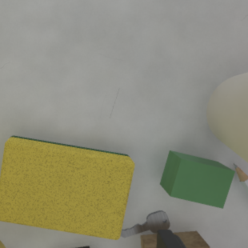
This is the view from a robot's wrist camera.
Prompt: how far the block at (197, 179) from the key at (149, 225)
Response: 6.4 cm.

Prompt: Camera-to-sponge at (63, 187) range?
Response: 25.7 cm.

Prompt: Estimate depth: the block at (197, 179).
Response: 27.0 cm.

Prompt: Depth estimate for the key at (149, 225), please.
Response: 29.8 cm.

